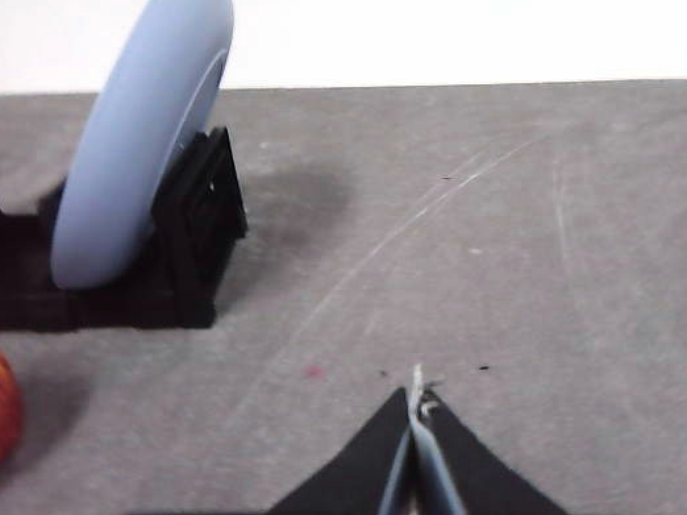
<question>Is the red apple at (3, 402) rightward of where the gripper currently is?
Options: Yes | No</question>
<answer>No</answer>
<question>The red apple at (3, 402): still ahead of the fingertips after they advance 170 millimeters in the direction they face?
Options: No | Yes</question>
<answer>No</answer>
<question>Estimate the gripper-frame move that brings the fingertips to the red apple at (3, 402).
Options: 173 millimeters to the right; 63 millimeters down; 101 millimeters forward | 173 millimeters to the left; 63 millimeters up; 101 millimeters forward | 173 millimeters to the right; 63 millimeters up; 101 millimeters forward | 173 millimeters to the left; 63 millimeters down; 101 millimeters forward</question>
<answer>173 millimeters to the left; 63 millimeters down; 101 millimeters forward</answer>
